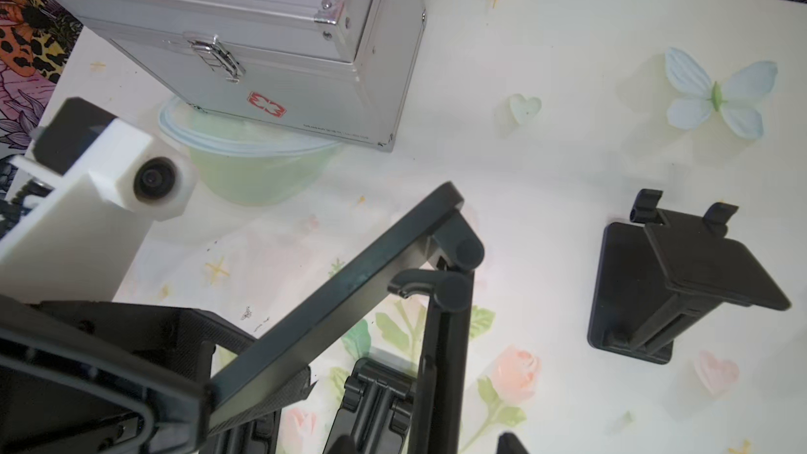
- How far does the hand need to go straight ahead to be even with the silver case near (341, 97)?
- 244 millimeters
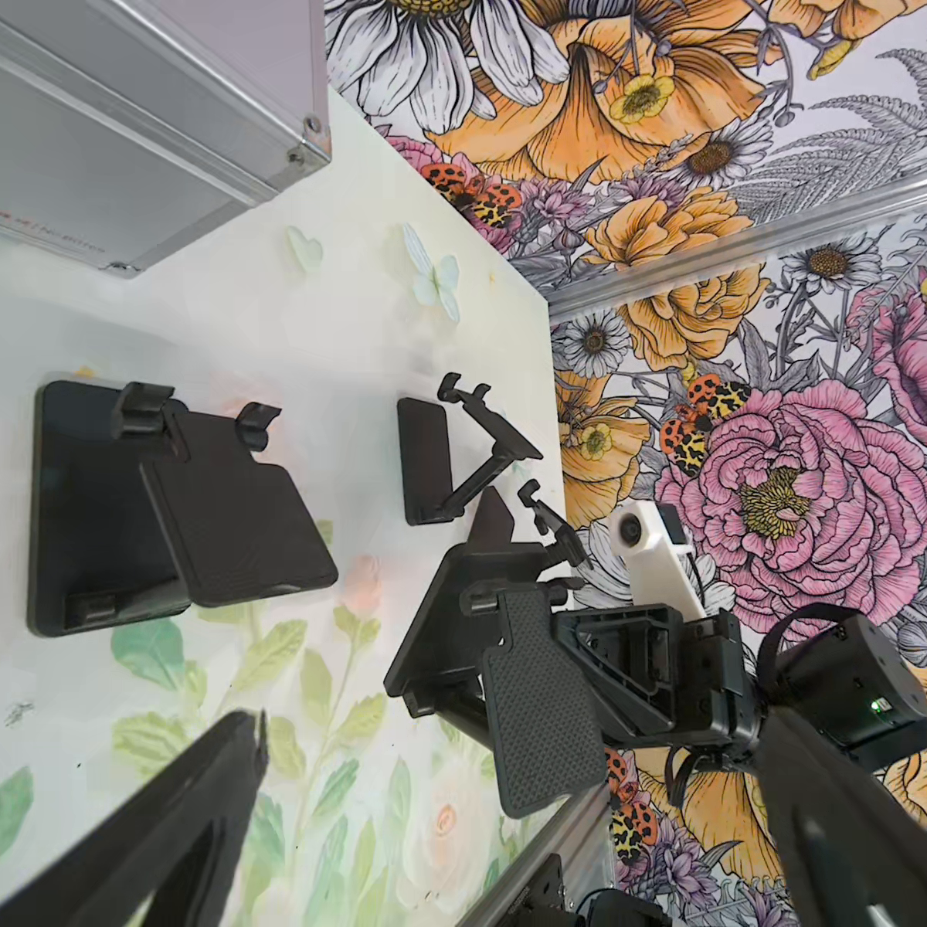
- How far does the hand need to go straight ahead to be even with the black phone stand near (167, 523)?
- 105 millimeters
